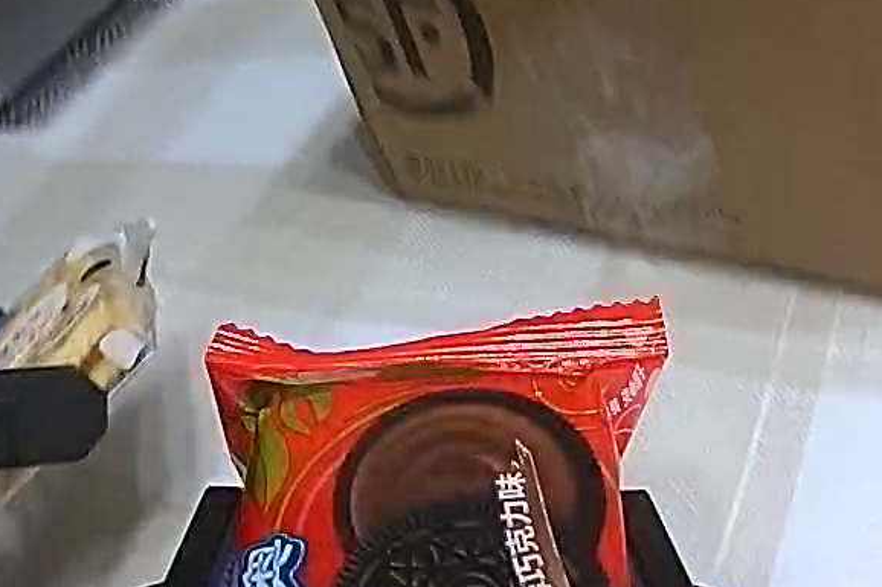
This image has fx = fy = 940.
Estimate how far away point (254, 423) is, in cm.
11.6
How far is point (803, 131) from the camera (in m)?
0.207
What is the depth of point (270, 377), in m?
0.120
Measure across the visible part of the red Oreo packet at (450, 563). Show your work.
Physical span ≈ 4.2 cm
Edge pixels: (235, 567), (624, 561)
Apparent span = √((624 - 235)² + (567 - 561)²) = 389 px
